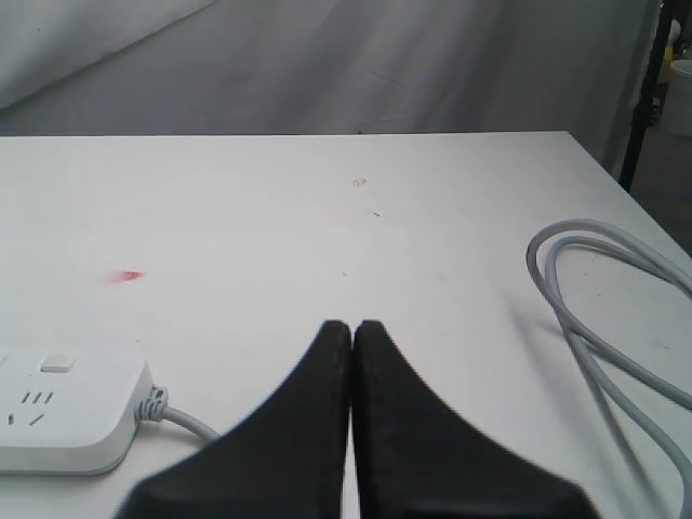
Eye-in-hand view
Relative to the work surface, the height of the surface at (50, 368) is 29 millimeters.
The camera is 269 millimeters above the work surface.
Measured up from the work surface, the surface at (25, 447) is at 26 millimeters.
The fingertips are 173 millimeters off the work surface.
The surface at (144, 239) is 0 millimeters above the work surface.
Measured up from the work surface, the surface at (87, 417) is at 28 millimeters.
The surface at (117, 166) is 0 millimeters above the work surface.
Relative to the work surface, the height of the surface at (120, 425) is 23 millimeters.
